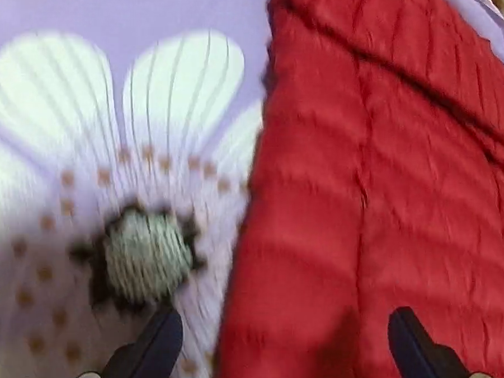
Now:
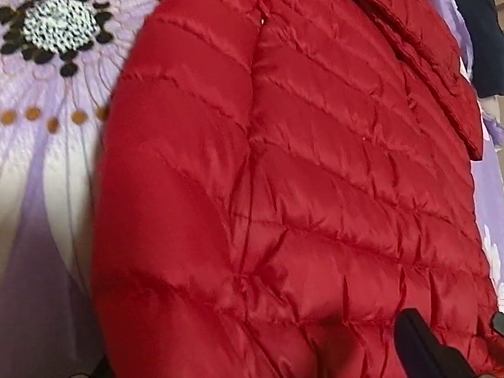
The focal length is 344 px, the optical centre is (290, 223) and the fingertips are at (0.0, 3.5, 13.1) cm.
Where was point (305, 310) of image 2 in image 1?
out of view
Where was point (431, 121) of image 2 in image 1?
out of view
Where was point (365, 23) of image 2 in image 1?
[459, 142]
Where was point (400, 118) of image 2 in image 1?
[495, 264]
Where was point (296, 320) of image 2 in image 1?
out of view
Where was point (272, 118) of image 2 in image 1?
[377, 335]
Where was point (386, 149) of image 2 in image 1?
[480, 309]
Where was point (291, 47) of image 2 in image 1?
[394, 228]
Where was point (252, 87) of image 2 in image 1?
[358, 303]
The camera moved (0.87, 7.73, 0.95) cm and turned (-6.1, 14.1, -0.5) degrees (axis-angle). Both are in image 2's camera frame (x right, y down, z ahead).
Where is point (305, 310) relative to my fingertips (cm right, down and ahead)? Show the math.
Same point in image 1: out of view, so can't triangulate
Estimated depth: about 12.1 cm
Right of the camera = (x - centre x) * depth / focal length = (305 - 290) * 12.1 / 344 = 0.5 cm
Down from the camera = (y - centre y) * depth / focal length = (310 - 223) * 12.1 / 344 = 3.1 cm
Offset = (right, down, depth) - fingertips = (0.5, 3.1, 12.1) - (0.0, 3.5, 13.1) = (0.5, -0.4, -1.0) cm
Between the fingers? yes
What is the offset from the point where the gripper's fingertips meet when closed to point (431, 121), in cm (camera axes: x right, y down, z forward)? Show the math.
Same point in image 1: out of view, so can't triangulate
Estimated depth: about 30.3 cm
Right of the camera: about 13.6 cm
Down from the camera: about -9.9 cm
Offset = (right, down, depth) - fingertips = (13.6, -9.9, 30.3) - (0.0, 3.5, 13.1) = (13.6, -13.4, 17.2) cm
Between the fingers? no
